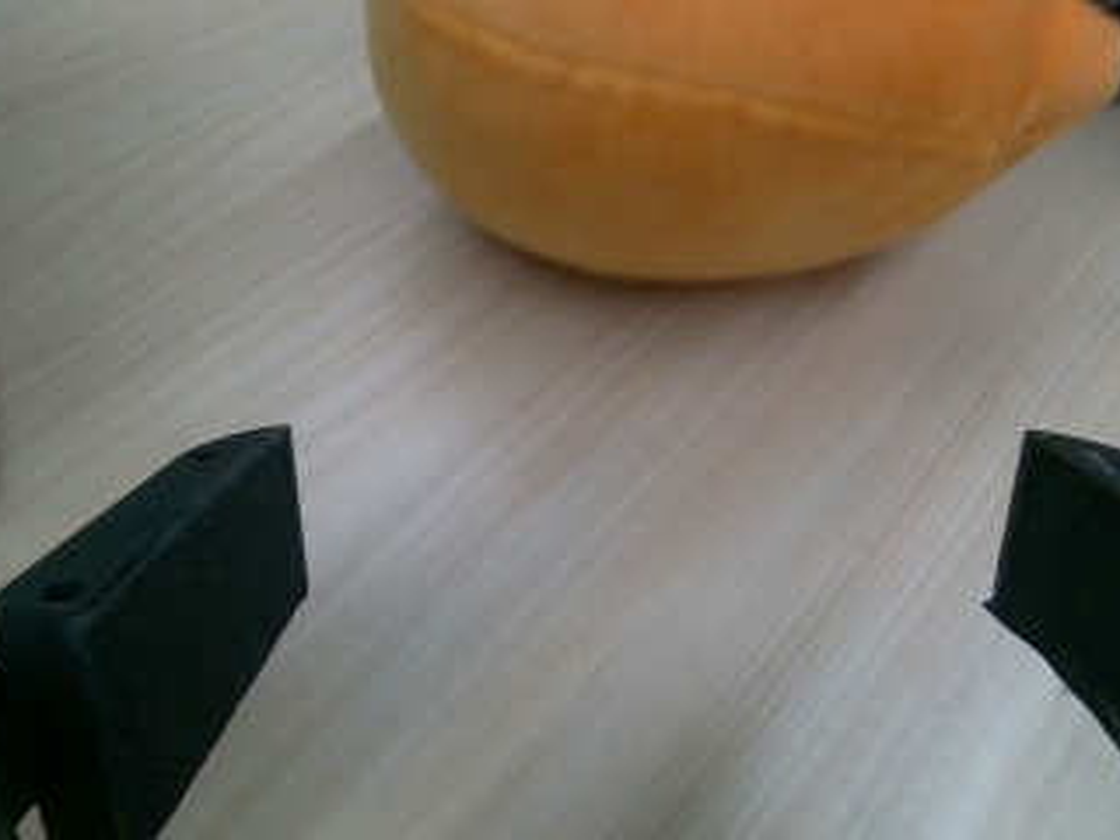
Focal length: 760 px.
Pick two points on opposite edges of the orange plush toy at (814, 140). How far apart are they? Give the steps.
Real size ≈ 13.7 cm
Edge pixels: (404, 140), (1041, 140)
Size in pixels = 1041 - 404 = 637 px
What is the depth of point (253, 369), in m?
0.184
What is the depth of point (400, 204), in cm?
21.7
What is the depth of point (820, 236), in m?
0.169
